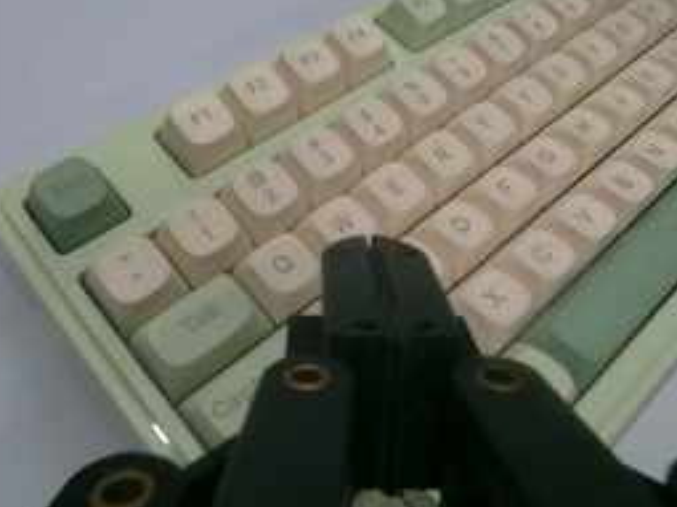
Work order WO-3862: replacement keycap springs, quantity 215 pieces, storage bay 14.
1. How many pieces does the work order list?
The work order lists 215 pieces.
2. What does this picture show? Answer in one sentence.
It shows a black robotic gripper positioned over a green and cream computer keyboard.
3. What's the 3D distance pixel (428, 208) to the keyboard at (487, 134)? A rough figure will do.
Just about 3 cm.
4. Distance to pixel (112, 11) exceeds distance to the keyboard at (487, 134) by how much? A rough figure will do.
Just about 7 cm.
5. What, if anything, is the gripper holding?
The gripper doesn't appear to be holding anything; its jaws are closed together.
6. How far is pixel (112, 11) to pixel (431, 96)? A rough figure will do.
I get 15 cm.
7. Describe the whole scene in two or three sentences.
A light green keyboard with cream and green keycaps lies at an angle on a plain, pale surface. A black gripper with brass-colored rings at its joints reaches in from the bottom, with its jaws closed together in front of the keys.
